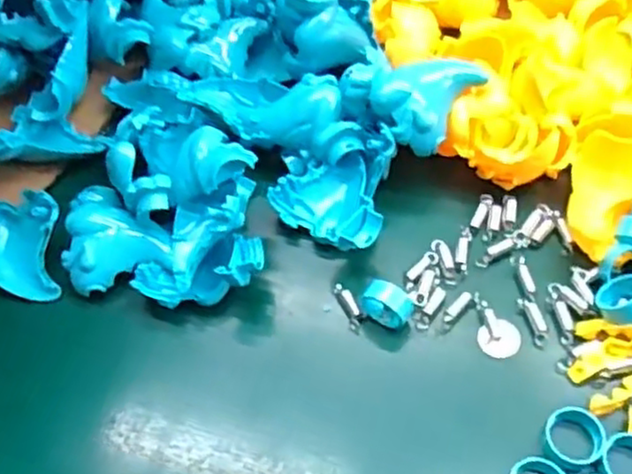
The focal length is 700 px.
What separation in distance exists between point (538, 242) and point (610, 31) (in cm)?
14.5

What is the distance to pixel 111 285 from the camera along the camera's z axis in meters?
0.372

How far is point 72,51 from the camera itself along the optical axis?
1.413 feet

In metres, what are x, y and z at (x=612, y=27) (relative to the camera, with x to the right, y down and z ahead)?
(0.177, -0.125, 0.415)

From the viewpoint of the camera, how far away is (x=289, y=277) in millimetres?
389

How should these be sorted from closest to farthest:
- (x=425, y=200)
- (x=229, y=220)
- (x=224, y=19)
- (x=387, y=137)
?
(x=229, y=220) < (x=387, y=137) < (x=425, y=200) < (x=224, y=19)

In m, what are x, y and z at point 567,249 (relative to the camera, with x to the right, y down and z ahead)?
(0.134, 0.007, 0.369)

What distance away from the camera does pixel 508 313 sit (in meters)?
0.352

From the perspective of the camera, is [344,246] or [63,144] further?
[63,144]

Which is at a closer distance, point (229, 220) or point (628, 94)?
point (229, 220)

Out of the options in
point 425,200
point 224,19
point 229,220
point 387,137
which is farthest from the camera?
point 224,19

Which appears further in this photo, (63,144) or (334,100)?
(63,144)

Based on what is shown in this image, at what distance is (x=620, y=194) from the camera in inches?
14.34

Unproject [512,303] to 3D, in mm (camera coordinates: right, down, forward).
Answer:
(101, 34, 355)

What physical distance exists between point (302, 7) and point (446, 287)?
0.188 m

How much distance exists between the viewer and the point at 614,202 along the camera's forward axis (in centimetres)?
36.4

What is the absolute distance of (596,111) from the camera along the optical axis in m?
0.385

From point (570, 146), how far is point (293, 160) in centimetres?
15.4

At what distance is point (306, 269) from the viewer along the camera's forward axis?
0.390 meters

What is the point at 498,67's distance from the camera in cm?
40.7

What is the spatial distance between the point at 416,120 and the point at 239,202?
103 mm

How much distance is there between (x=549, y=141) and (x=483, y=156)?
0.035 metres

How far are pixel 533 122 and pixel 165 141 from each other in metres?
0.205
